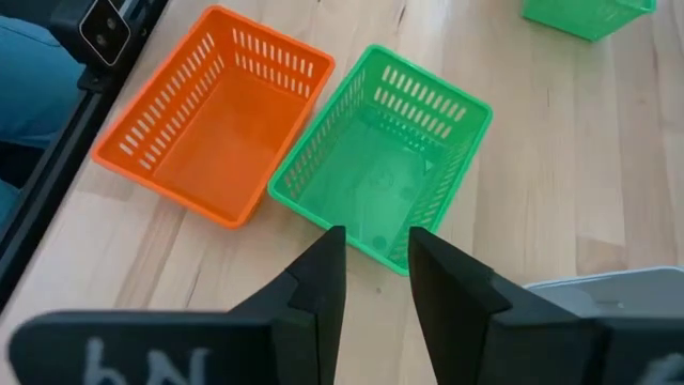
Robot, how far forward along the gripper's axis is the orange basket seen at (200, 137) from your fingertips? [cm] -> 19.8 centimetres
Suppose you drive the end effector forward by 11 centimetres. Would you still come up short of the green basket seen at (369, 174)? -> Yep
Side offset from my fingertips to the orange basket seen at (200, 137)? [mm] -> 132 millimetres to the left
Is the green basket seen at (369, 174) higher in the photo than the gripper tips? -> Yep
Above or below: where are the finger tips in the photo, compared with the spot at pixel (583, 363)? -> Above
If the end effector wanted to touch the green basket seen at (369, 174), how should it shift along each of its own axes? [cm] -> 1.3 centimetres to the right, 3.6 centimetres down and 19.4 centimetres forward
